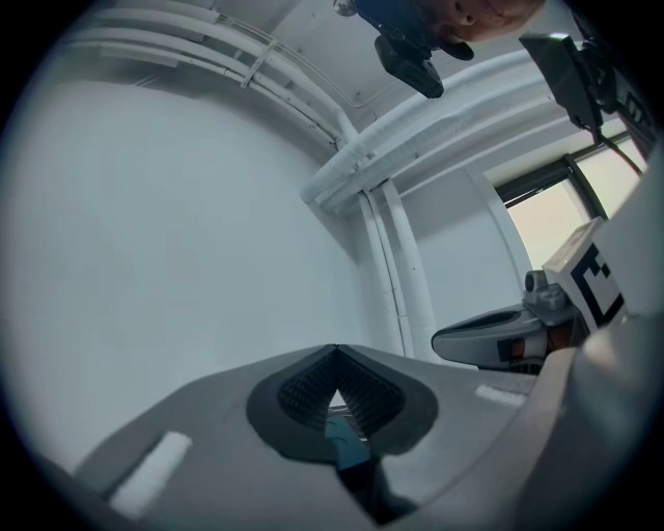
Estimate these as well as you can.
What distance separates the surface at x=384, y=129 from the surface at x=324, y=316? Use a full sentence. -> The vector from the surface at x=384, y=129 to the surface at x=324, y=316 has a length of 1055 mm.
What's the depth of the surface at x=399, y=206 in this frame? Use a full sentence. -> Looking through the camera, the surface at x=399, y=206 is about 875 mm away.
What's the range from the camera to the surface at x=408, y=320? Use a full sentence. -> The depth of the surface at x=408, y=320 is 753 mm.
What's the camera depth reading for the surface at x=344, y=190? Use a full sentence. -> Relative to the camera, the surface at x=344, y=190 sits at a depth of 1022 mm.
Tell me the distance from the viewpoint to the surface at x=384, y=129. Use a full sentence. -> The camera's distance to the surface at x=384, y=129 comes out to 621 mm.
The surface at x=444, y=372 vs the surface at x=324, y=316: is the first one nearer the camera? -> yes
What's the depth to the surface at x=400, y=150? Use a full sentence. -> The distance between the lens and the surface at x=400, y=150 is 744 mm.
